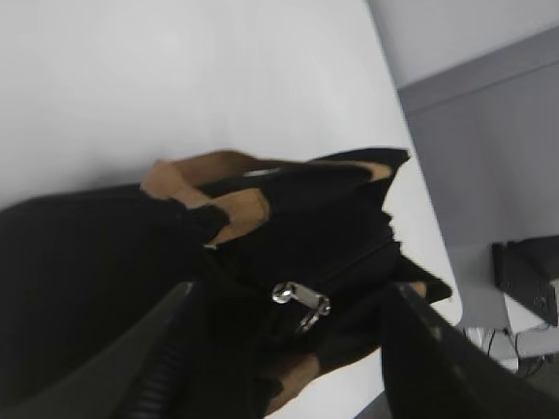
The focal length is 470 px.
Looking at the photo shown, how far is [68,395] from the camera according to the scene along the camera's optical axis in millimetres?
72

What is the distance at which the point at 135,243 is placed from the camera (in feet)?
0.686

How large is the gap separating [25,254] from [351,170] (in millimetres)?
180

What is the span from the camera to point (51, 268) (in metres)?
0.204

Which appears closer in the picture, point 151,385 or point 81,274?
point 151,385

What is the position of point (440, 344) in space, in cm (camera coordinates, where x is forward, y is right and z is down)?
(8.8, 3.0, 2.5)

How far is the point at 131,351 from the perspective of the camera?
0.085 meters

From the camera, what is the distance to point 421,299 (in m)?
0.109

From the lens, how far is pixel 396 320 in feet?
0.351

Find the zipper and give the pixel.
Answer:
(309,299)

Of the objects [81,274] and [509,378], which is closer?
[509,378]

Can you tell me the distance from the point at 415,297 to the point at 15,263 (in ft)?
0.564

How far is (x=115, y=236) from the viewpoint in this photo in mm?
209

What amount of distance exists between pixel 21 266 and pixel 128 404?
16.0 cm

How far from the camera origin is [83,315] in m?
0.202

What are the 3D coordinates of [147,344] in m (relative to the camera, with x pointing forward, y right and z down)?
(0.087, -0.024, 0.024)

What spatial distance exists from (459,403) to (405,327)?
1.09 inches
